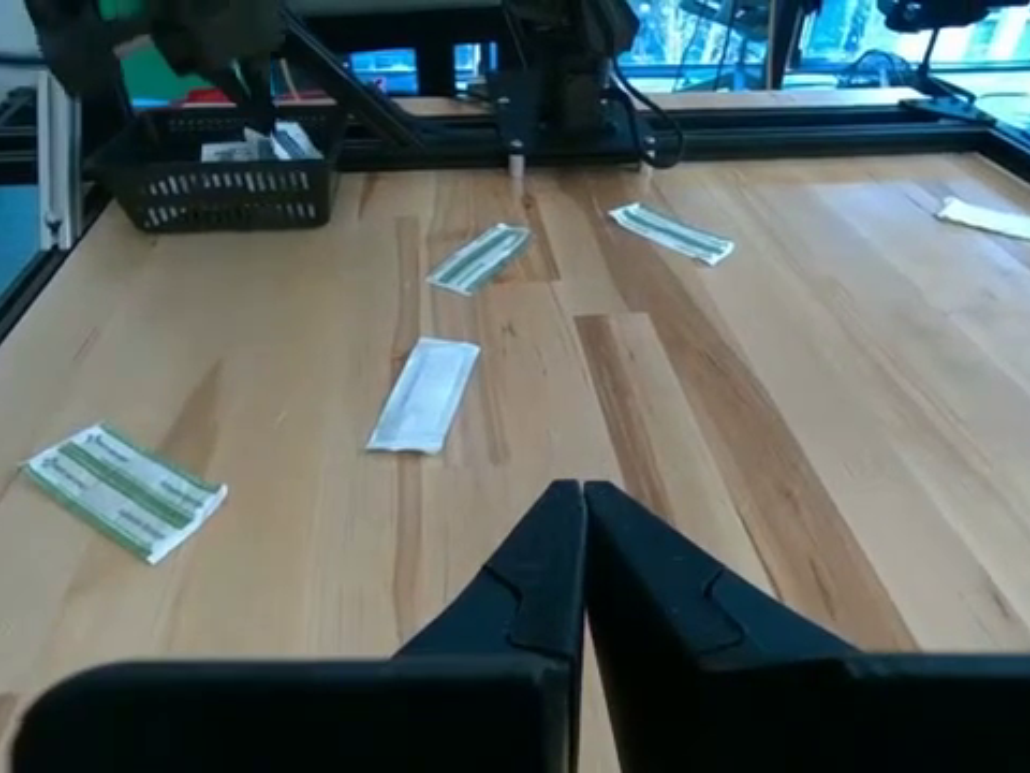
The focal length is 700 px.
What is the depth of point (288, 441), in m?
0.32
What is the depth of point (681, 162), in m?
0.59
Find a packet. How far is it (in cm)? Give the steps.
Location: (127, 492)
Edge pixels: (94, 524), (144, 452)
Size in the image = √((144 - 94)² + (524 - 452)²) = 88 px
Physical size ≈ 3.8 cm
Depth = focal length × physical size / size in the image = 700 × 3.8 / 88 = 30.2 cm
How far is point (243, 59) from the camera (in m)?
0.39
